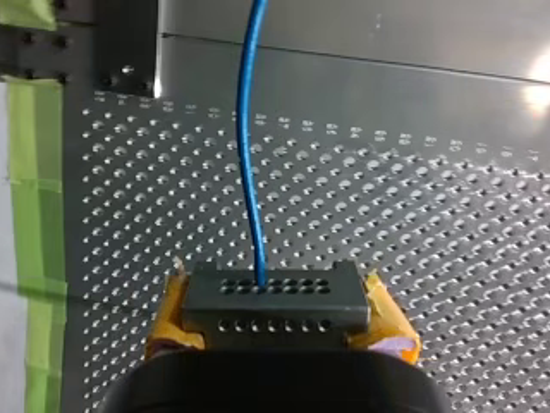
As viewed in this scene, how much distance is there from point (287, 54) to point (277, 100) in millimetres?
37

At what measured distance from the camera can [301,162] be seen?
0.441 metres

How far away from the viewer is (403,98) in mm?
415

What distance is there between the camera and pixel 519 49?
1.290 feet

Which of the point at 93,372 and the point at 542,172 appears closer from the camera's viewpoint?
the point at 542,172

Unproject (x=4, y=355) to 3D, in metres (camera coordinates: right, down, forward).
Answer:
(-0.290, 0.159, 0.548)

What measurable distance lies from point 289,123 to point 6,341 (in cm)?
38.0

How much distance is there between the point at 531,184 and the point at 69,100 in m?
0.392

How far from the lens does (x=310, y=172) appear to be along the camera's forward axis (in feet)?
1.451

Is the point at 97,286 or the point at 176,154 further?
the point at 97,286

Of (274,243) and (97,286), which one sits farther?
(97,286)

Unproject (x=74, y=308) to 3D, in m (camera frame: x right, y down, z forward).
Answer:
(-0.201, 0.103, 0.515)

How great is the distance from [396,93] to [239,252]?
19.3 centimetres

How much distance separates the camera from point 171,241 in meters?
0.479

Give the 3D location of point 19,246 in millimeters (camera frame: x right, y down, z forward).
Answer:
(-248, 39, 500)

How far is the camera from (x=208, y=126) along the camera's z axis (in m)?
0.441

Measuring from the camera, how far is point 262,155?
443 millimetres

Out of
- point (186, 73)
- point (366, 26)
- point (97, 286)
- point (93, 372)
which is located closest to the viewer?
point (366, 26)

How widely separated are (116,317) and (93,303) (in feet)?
0.085

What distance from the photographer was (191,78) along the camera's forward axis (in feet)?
1.410

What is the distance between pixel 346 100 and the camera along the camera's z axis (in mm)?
420

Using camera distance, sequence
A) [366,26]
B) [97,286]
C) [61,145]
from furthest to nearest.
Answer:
[97,286]
[61,145]
[366,26]

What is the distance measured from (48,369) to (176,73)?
343 mm
